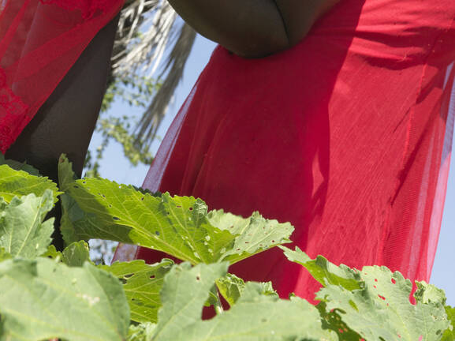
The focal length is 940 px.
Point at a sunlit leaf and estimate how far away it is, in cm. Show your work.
Position in the image: (142, 286)
Endpoints: (136, 260), (151, 321)
Apparent span = √((151 − 136)² + (321 − 260)²) = 63 px
Real span ≈ 6.0 cm
Depth = focal length × real span ÷ apparent span = 940 × 6.0 ÷ 63 = 89.5 cm
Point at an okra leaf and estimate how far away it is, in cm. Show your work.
Position in the image: (160, 221)
Endpoints: (62, 200), (288, 240)
Apparent span = √((288 − 62)² + (240 − 200)²) = 230 px
Real span ≈ 23.8 cm
Depth = focal length × real span ÷ apparent span = 940 × 23.8 ÷ 230 = 97.3 cm
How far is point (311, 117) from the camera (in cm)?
141.8
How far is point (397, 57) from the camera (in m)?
1.46
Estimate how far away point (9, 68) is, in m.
1.19
